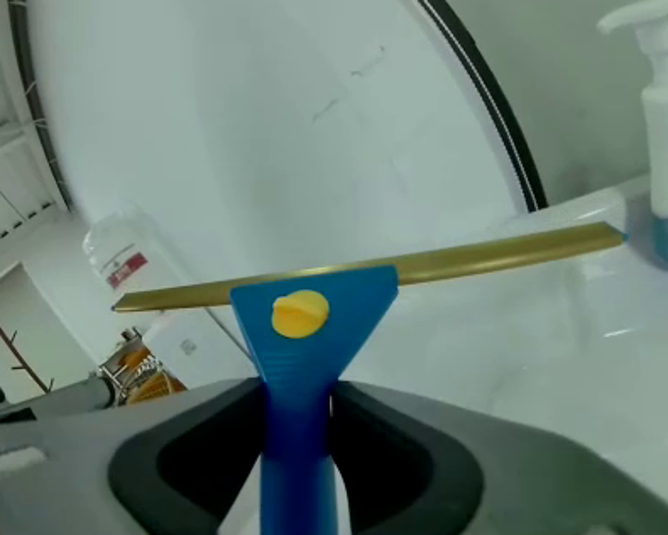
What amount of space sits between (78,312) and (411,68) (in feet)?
13.628

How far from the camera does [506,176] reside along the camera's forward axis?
215 millimetres

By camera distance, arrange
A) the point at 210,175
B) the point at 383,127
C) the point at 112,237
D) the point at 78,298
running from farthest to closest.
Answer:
the point at 78,298, the point at 112,237, the point at 210,175, the point at 383,127

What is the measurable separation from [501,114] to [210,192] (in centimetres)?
51.5

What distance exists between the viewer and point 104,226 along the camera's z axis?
2.515 feet

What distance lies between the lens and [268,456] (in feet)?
0.307

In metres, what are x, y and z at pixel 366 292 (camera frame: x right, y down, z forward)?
(0.016, 0.012, 0.127)

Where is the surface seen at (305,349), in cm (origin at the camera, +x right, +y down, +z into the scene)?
(-1.3, 3.7, 11.3)

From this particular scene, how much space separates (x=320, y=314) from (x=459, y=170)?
20.3cm

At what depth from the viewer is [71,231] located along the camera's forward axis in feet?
7.795

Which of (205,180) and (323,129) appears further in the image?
(205,180)

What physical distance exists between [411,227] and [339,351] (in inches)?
8.73

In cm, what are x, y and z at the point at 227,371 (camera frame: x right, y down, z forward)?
(-45.2, 45.6, 100.5)

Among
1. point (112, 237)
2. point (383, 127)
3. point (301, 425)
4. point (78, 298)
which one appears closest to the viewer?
point (301, 425)

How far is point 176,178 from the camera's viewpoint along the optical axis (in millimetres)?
509

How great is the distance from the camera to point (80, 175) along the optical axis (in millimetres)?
1178

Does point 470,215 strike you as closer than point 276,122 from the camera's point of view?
Yes

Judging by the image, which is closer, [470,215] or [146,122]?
[470,215]

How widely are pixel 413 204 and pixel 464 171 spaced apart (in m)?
0.066

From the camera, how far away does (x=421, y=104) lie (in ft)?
0.675

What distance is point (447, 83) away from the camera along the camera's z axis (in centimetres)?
18.4

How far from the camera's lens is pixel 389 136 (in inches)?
9.48

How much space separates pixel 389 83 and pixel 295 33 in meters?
0.117
